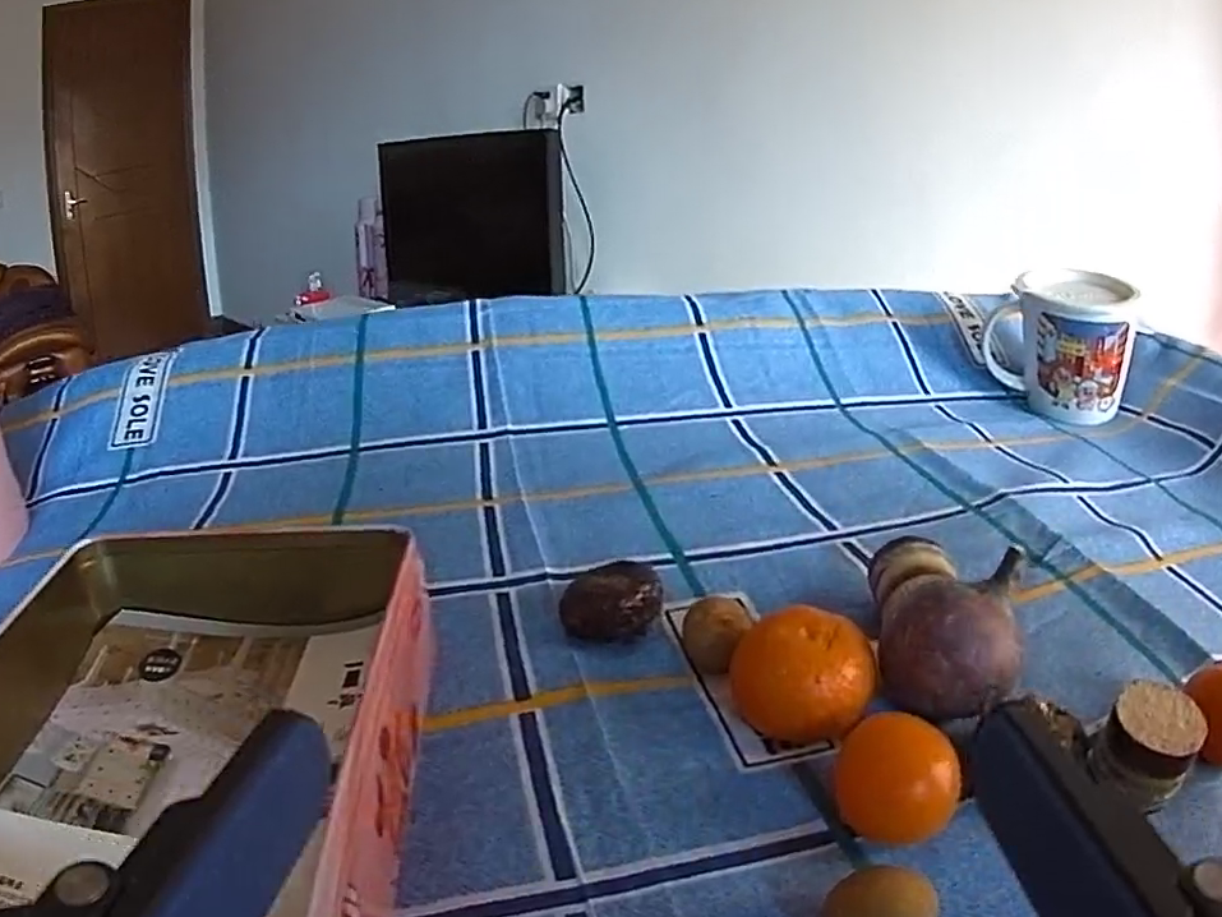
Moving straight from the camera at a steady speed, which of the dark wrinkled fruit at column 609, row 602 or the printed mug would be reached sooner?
the dark wrinkled fruit

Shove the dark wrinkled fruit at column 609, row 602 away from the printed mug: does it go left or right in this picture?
left

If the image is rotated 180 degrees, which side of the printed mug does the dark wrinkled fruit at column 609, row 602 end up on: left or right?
right

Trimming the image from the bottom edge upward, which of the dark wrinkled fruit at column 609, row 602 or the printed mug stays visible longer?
the printed mug

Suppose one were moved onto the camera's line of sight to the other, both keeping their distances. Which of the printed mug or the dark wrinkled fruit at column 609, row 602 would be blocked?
the printed mug

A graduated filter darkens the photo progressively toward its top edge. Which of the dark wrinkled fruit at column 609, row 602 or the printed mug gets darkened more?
the printed mug

